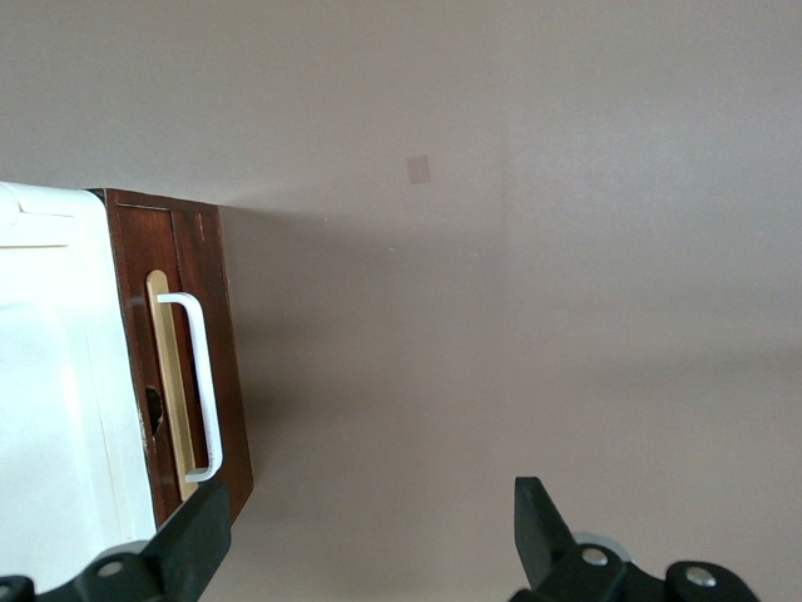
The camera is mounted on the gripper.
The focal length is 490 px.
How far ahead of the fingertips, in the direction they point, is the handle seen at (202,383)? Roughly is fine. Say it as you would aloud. Two hundred fifty-four millimetres.
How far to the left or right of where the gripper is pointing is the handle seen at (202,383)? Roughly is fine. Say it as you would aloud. Left by one hundred sixty-three millimetres.
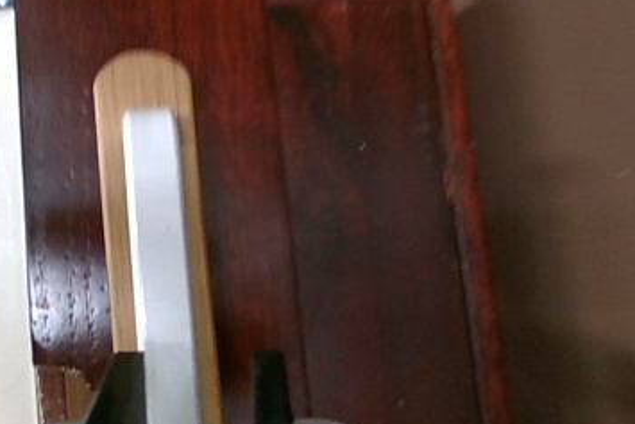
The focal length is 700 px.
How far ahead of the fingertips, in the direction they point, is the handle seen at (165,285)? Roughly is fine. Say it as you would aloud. Eighteen millimetres.
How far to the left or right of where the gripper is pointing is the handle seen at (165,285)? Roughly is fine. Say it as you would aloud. Left by seven millimetres.
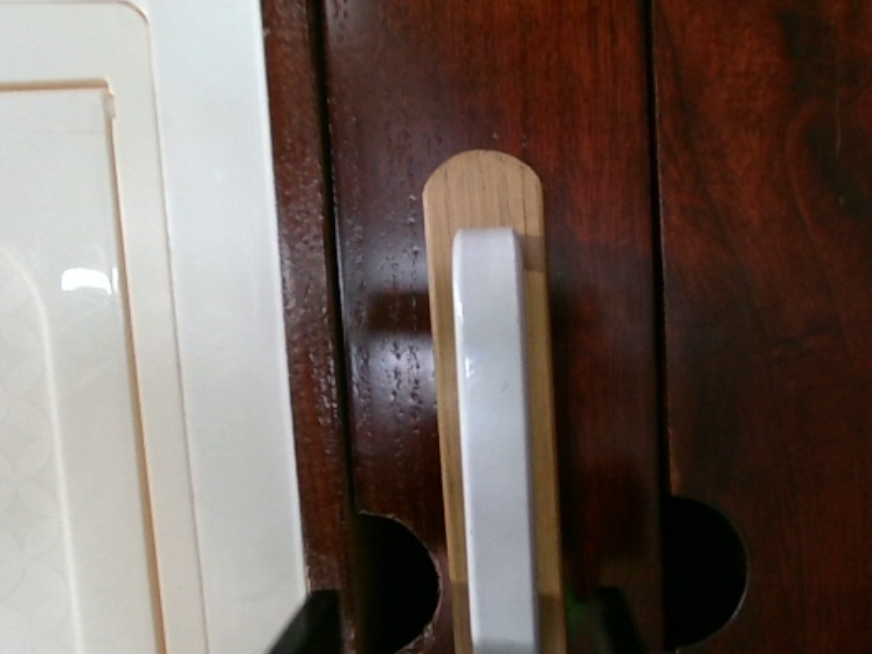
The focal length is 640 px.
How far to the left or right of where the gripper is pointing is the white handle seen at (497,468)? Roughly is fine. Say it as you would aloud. Right by eleven millimetres.
